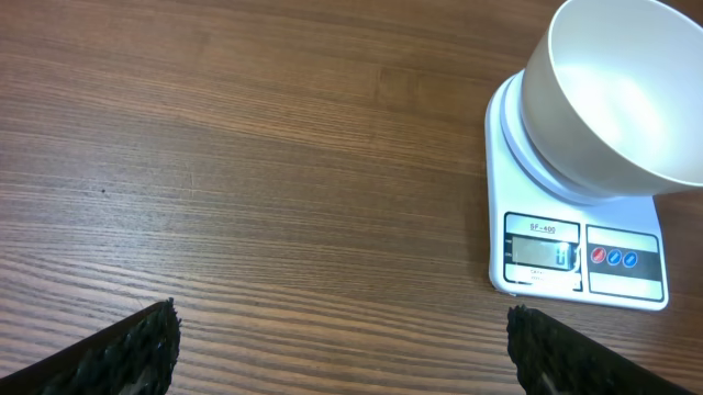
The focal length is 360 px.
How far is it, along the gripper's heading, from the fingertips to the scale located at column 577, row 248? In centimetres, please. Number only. 16.8
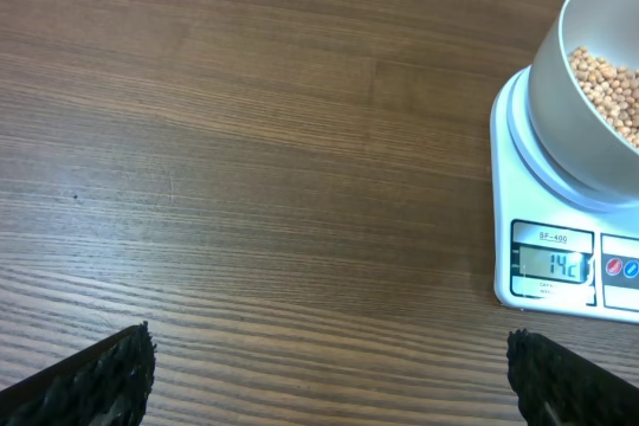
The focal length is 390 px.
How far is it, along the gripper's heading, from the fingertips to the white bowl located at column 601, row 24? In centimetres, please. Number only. 26.4
